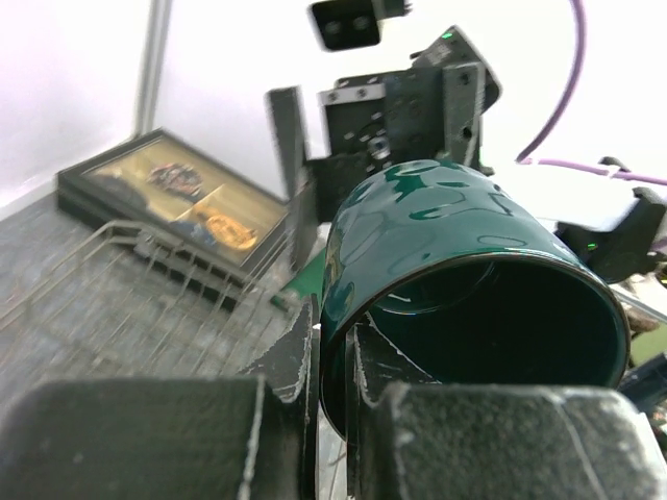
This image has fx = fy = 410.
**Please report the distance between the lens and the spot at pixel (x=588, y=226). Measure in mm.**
457mm

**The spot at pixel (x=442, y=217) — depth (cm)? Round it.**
12cm

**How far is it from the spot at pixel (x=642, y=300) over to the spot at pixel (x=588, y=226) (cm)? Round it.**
100cm

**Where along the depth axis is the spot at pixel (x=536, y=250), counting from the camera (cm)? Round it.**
10cm

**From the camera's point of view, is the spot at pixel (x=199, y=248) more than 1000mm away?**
nope

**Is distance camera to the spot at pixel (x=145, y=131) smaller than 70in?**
yep

